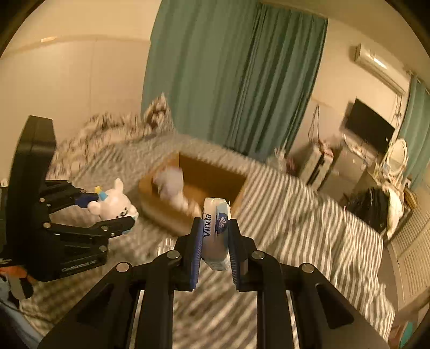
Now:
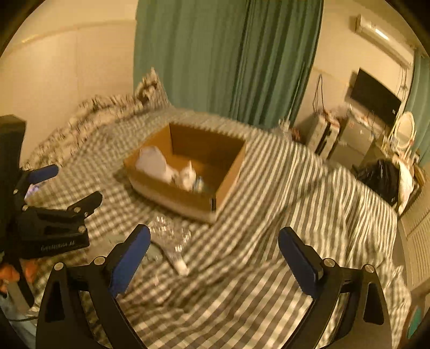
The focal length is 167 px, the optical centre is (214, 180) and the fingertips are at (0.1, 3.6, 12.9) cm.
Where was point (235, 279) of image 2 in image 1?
[236, 294]
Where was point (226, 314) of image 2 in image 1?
[230, 322]
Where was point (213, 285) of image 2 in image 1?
[217, 299]
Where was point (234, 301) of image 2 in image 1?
[236, 311]
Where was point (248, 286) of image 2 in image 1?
[247, 300]
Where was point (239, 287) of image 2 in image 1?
[240, 301]
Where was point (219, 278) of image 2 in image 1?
[221, 294]
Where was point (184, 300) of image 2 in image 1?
[192, 312]
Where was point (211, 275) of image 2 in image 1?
[214, 291]
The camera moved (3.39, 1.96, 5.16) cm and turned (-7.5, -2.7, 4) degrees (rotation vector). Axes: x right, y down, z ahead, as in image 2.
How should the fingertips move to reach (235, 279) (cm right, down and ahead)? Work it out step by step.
In image 1: (236, 294)
Lens distortion: too large to triangulate
Estimated depth ≈ 21.8 cm
Right of the camera ≈ 3.1 cm
Down from the camera ≈ 15.0 cm
Offset = (right, down, depth) - fingertips = (3.1, 15.0, 21.8) - (0.1, 3.6, 12.9) = (3.0, 11.4, 8.9) cm
Between the fingers? no
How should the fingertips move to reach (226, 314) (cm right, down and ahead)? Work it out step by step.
In image 1: (230, 322)
Lens distortion: too large to triangulate
Estimated depth ≈ 16.3 cm
Right of the camera ≈ 1.5 cm
Down from the camera ≈ 17.5 cm
Offset = (right, down, depth) - fingertips = (1.5, 17.5, 16.3) - (0.1, 3.6, 12.9) = (1.4, 13.9, 3.4) cm
Between the fingers? no
